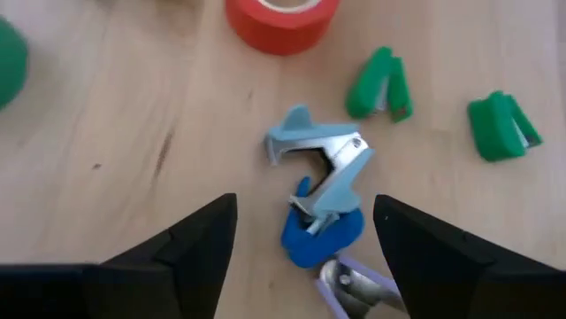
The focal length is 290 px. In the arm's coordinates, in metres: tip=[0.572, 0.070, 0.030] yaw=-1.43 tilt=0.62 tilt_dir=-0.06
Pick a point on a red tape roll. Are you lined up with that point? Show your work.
Red tape roll: pixel (282, 16)
Where the gripper would land if it went straight down: (294, 213)
Error right in the picture ≈ -0.009 m
Error up in the picture ≈ 0.093 m
Picture right, in the arm's axes = (cos(yaw), sin(yaw)) = (cos(-1.43), sin(-1.43)) = (0.140, -0.990)
Picture up, in the arm's axes = (-sin(yaw), cos(yaw)) = (0.990, 0.140)
Move = error right * picture right + error up * picture up = -0.009 * (0.140, -0.990) + 0.093 * (0.990, 0.140) = (0.091, 0.022) m
Goal = tip + move = (0.572, 0.070) + (0.091, 0.022) = (0.663, 0.092) m
Distance to move = sqrt(0.091^2 + 0.022^2) = 0.094 m
Lined up (within 0.02 m)? 0.094 >= 0.02, so no
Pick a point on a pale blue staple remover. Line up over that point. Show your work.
Pale blue staple remover: pixel (348, 177)
Where the gripper would land if it went straight down: (294, 213)
Error right in the picture ≈ 0.025 m
Error up in the picture ≈ 0.017 m
Picture right, in the arm's axes = (cos(yaw), sin(yaw)) = (cos(-1.43), sin(-1.43)) = (0.140, -0.990)
Picture up, in the arm's axes = (-sin(yaw), cos(yaw)) = (0.990, 0.140)
Move = error right * picture right + error up * picture up = 0.025 * (0.140, -0.990) + 0.017 * (0.990, 0.140) = (0.020, -0.022) m
Goal = tip + move = (0.572, 0.070) + (0.020, -0.022) = (0.592, 0.048) m
Distance to move = sqrt(0.020^2 + (-0.022)^2) = 0.030 m
Already lined up (within 0.02 m)? 0.030 >= 0.02, so no
